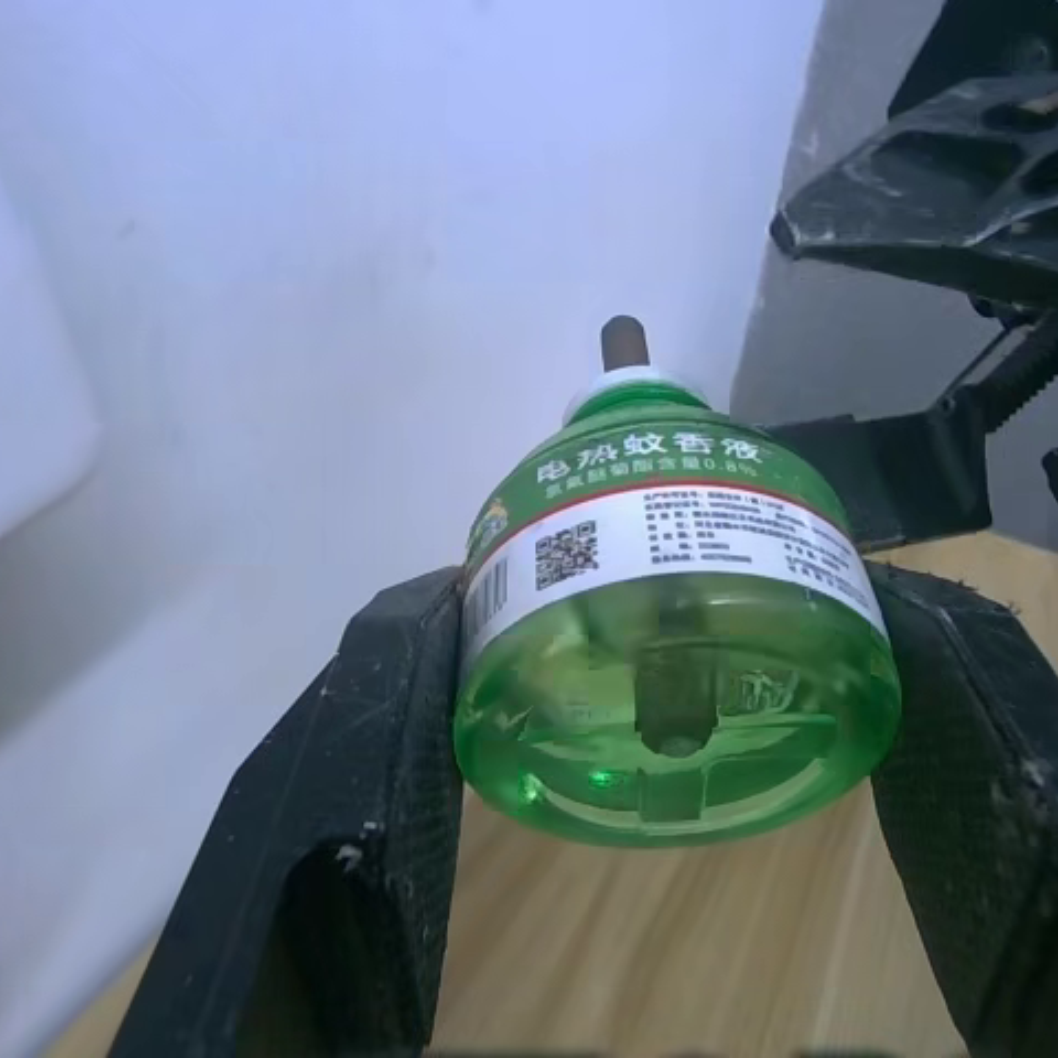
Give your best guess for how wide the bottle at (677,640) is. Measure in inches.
About 1.8 inches

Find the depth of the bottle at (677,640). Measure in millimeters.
About 72 millimeters

